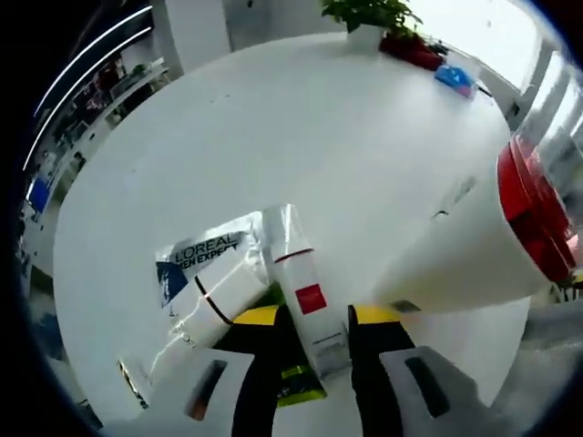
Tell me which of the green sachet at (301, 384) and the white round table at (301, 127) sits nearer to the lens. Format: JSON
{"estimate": "green sachet"}
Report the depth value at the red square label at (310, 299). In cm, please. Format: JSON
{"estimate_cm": 11}
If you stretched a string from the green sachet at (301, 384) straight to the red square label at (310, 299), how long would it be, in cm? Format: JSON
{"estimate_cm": 7}
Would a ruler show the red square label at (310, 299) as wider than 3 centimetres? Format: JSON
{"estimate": false}
